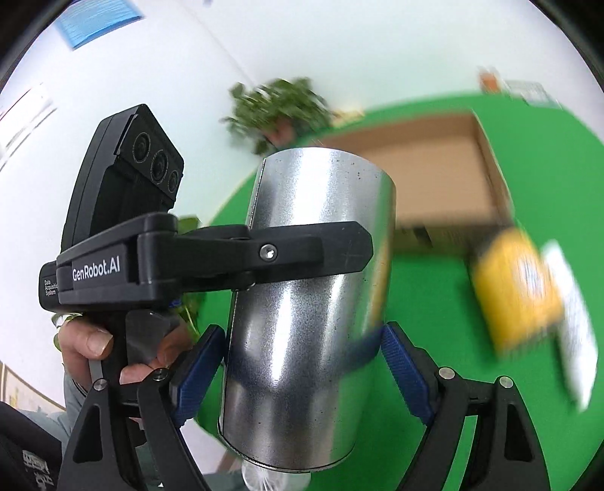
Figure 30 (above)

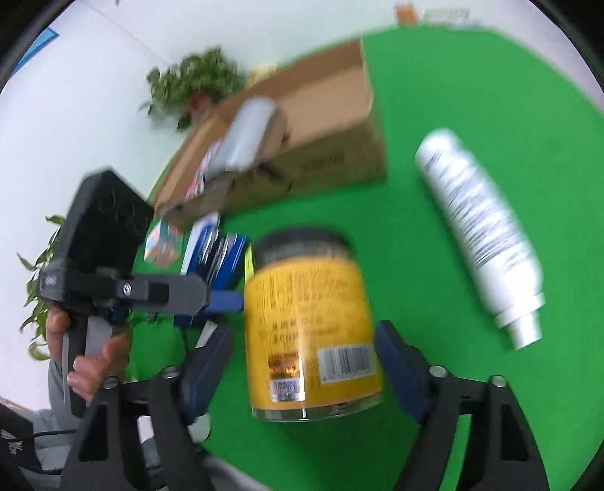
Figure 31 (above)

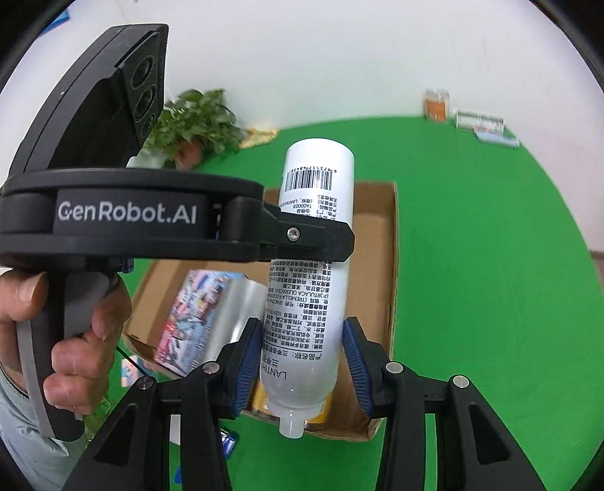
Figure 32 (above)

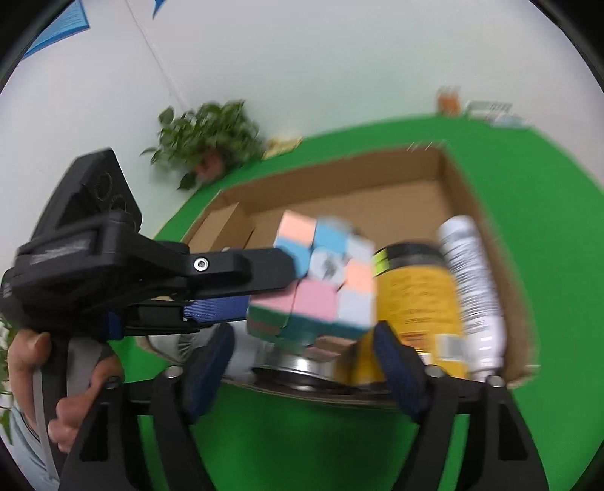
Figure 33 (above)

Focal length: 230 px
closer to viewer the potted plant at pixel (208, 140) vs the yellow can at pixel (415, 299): the yellow can
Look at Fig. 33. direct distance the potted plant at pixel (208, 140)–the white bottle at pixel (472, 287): 35.1 inches
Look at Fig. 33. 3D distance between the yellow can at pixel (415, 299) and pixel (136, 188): 37.9 inches
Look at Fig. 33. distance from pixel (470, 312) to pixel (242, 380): 8.1 inches
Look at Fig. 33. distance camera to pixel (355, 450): 6.1 inches
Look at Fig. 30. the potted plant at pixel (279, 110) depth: 33.6 inches
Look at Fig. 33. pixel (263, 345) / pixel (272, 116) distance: 36.1 inches
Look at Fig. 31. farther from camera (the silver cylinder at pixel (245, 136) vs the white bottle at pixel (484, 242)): the silver cylinder
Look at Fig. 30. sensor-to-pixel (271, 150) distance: 44.9 inches
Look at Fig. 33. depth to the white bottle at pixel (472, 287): 6.7 inches
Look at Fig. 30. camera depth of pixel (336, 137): 21.0 inches
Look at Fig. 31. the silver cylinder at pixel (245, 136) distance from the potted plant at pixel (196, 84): 32.3 inches
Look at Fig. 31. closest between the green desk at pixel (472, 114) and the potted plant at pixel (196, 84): the green desk
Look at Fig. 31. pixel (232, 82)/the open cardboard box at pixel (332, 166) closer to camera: the open cardboard box at pixel (332, 166)
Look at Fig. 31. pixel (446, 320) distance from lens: 6.3 inches
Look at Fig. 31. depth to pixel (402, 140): 10.2 inches
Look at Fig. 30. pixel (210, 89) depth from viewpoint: 31.9 inches
